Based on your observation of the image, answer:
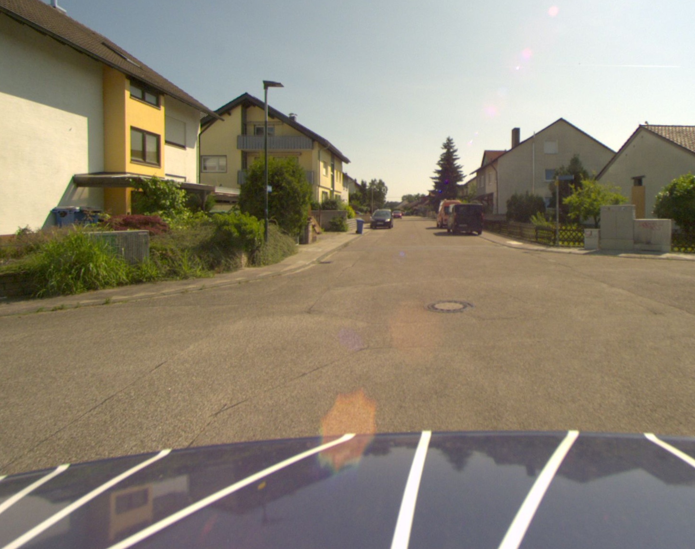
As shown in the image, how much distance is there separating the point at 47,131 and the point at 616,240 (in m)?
19.1

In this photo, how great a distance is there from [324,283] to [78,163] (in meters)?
11.3

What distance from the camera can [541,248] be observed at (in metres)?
16.3

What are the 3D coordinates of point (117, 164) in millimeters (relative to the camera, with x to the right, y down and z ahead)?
(-8250, -4184, 17560)

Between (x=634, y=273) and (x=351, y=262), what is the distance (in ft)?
26.5

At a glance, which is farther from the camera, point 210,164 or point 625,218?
point 210,164

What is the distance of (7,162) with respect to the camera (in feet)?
45.8

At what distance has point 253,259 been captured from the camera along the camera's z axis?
12444 mm

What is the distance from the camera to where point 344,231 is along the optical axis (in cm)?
3049

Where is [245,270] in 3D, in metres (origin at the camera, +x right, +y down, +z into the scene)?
(-2.51, -0.17, 12.17)

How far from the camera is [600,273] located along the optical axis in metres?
9.71

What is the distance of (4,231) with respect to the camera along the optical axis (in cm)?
1415

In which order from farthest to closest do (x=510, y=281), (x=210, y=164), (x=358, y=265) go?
(x=210, y=164) > (x=358, y=265) > (x=510, y=281)

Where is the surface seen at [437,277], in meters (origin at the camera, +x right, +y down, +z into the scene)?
(2.31, 0.06, 10.68)

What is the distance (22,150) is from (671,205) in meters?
22.1

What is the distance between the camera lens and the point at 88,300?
9.40 m

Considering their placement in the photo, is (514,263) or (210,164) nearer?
(514,263)

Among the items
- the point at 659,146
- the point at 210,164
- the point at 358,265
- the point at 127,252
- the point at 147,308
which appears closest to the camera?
the point at 147,308

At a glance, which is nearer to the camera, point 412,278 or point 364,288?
point 364,288

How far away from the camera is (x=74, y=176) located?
1640 centimetres

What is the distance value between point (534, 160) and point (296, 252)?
30.7 metres

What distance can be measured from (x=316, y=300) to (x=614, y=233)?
1154 centimetres

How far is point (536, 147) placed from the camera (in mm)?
37443
